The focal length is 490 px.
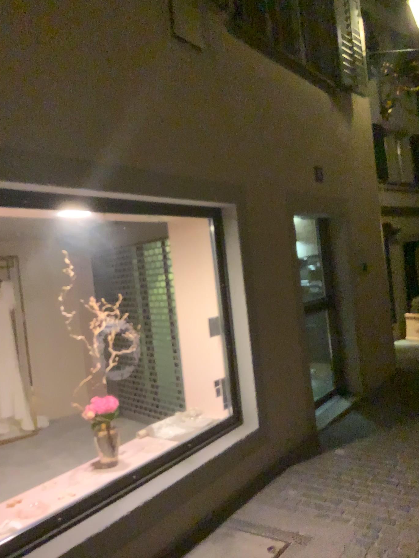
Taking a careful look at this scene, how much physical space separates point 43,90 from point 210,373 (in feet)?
8.00

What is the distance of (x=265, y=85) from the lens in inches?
169

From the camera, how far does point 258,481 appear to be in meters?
3.63

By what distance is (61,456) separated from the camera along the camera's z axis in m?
4.79

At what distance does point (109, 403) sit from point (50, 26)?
2140 mm

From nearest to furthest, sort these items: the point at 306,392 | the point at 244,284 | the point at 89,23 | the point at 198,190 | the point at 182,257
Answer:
the point at 89,23 < the point at 198,190 < the point at 244,284 < the point at 182,257 < the point at 306,392

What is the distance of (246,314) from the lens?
12.5 ft

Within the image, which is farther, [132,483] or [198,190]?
[198,190]

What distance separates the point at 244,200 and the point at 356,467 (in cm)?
221

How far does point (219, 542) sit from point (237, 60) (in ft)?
11.3

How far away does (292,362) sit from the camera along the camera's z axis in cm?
420

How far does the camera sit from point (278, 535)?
289cm

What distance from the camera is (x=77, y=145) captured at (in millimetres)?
2502

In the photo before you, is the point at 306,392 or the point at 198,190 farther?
the point at 306,392

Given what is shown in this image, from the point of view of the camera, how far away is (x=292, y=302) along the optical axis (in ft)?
14.1

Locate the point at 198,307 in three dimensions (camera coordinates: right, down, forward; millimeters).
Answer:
(-86, 229, 3969)

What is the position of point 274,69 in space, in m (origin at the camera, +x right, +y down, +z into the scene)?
(0.59, -1.91, 4.46)

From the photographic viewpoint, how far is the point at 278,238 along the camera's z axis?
14.0 ft

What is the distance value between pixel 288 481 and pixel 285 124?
3.07 meters

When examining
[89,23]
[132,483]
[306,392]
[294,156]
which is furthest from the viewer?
[294,156]

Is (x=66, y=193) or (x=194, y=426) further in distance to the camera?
(x=194, y=426)

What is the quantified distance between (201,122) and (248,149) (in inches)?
25.0

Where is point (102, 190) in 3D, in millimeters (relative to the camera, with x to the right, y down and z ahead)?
(-574, -475, 2634)
